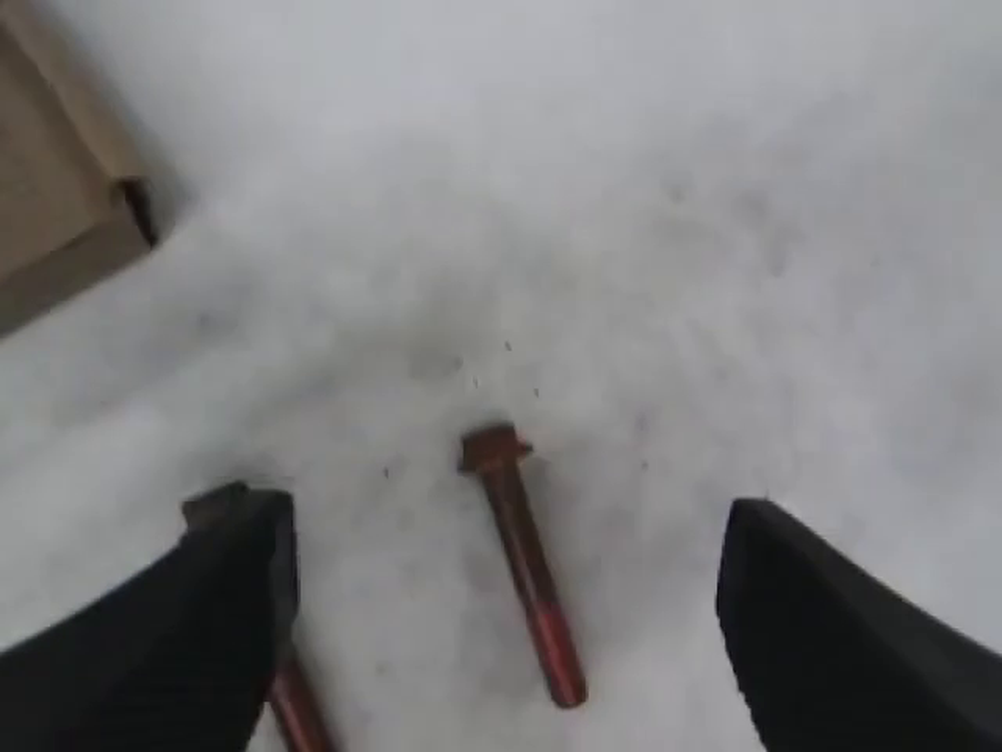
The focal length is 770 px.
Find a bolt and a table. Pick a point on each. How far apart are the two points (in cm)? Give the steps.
Bolt: at (525, 574), depth ≈ 19.9 cm
Table: at (705, 188), depth ≈ 24.2 cm
Difference across the image ≈ 12.2 cm
Depth difference = 24.2 − 19.9 = 4.3 cm
Total distance = √(difference across the image² + depth difference²) = √(12.2² + 4.3²) = 12.9 cm
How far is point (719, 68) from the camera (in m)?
0.25
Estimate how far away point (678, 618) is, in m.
0.21
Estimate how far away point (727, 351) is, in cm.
23.2
